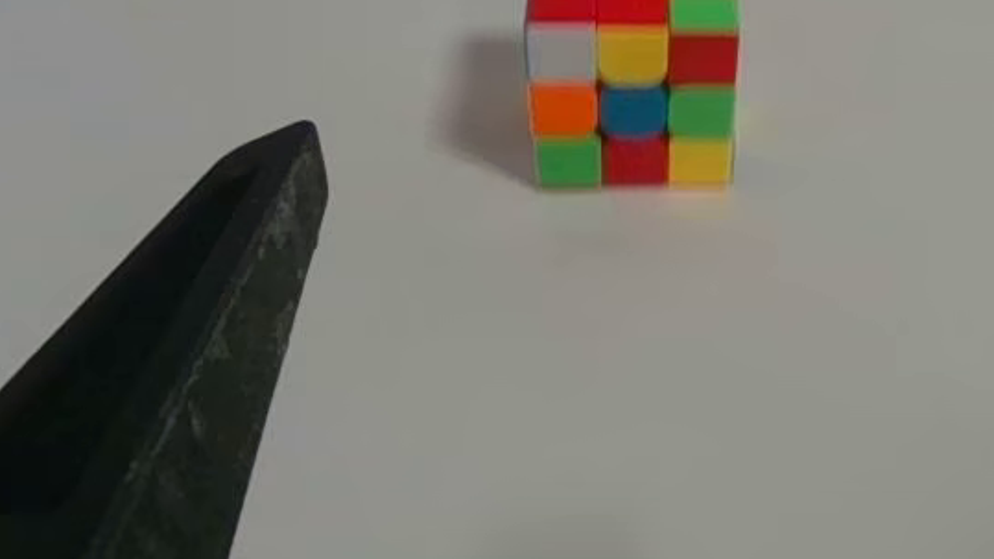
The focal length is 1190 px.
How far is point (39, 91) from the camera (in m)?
0.371
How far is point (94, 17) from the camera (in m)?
0.403
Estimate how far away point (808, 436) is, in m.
0.277
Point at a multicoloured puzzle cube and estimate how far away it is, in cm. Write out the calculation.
Pixel: (631, 34)
Edge pixels: (526, 53), (738, 50)
Size in the image = sqrt((738 - 526)^2 + (53 - 50)^2) = 212 px
True size ≈ 5.4 cm
Distance from the camera = focal length * true size / size in the image = 1190 * 5.4 / 212 = 30.3 cm
